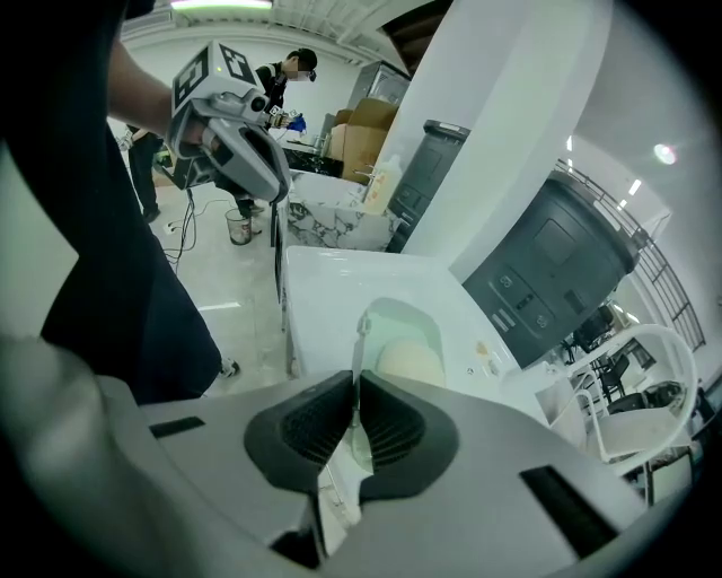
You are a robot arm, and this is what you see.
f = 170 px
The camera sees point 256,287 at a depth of 112.2 cm.
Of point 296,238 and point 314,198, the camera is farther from point 314,198.
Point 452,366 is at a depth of 33.8 cm.
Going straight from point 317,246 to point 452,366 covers 58.0 cm.
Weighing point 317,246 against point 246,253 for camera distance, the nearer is point 317,246.
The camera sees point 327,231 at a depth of 60.0 cm.
